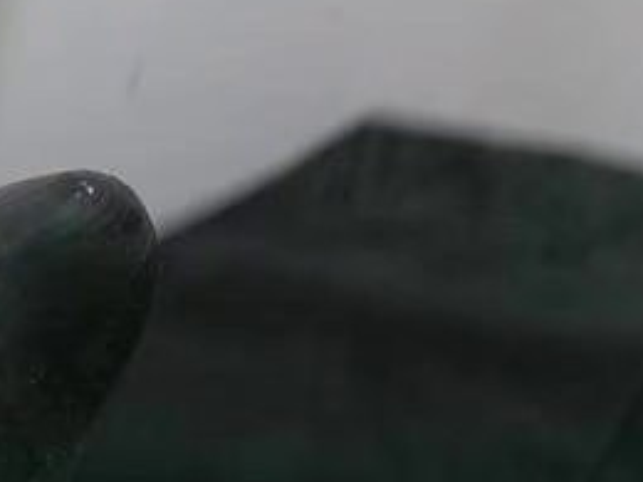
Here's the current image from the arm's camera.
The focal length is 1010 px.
The range from the camera to the spot at pixel 58,478 is 84 millimetres.
The picture puts the spot at pixel 490,147 at a depth of 708 millimetres.
From the viewpoint of this photo, the spot at pixel 332,201 is 657 millimetres away.
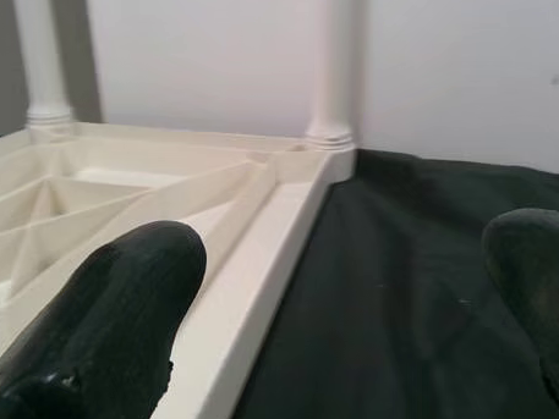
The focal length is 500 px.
The range from the camera to the spot at pixel 151,395 is 76 millimetres.
The picture puts the spot at pixel 426,147 at a depth of 534 millimetres.
From the viewpoint of this photo, the spot at pixel 64,259 is 315 millimetres away.
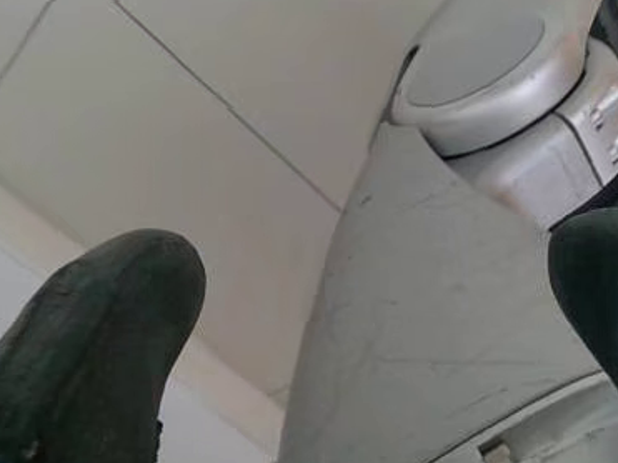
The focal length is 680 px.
The range from the camera to the spot at pixel 580,277 is 96 millimetres.
The picture puts the spot at pixel 152,327 at a depth of 87 millimetres.
From the viewpoint of this photo, the spot at pixel 615,278 is 89 millimetres away.
